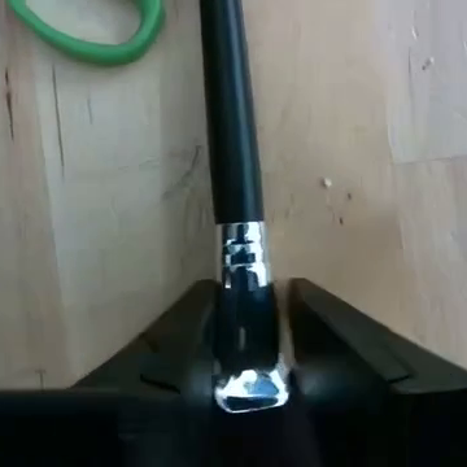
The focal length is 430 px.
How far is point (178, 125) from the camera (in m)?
0.102
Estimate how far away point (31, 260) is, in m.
0.103
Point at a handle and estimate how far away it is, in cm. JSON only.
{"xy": [101, 53], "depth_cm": 9.8}
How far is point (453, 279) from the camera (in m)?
0.102
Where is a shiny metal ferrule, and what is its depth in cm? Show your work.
Pixel: (243, 235)
Opposite edges: (220, 256), (266, 254)
Apparent size = √((266 - 220)² + (256 - 254)²) = 46 px
True size ≈ 1.0 cm
Distance = focal length · true size / apparent size = 430 · 1.0 / 46 = 9.3 cm
